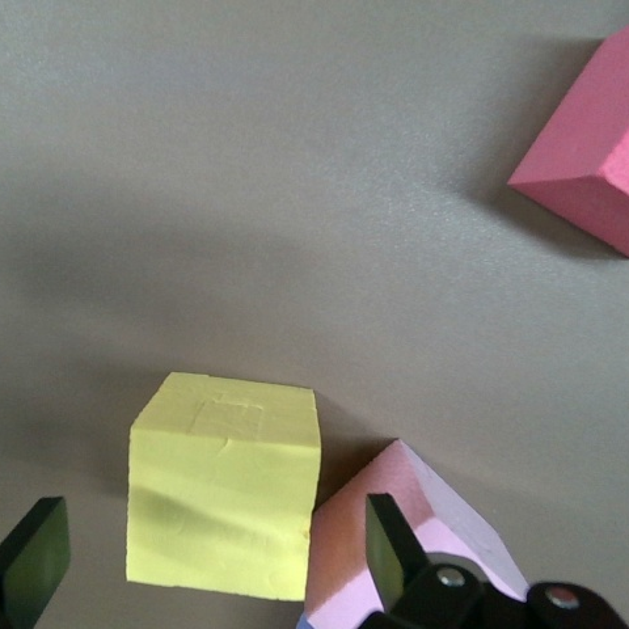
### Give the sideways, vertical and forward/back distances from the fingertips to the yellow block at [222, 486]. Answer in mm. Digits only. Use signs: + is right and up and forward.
[2, 5, -1]

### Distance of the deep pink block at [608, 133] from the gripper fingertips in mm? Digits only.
159

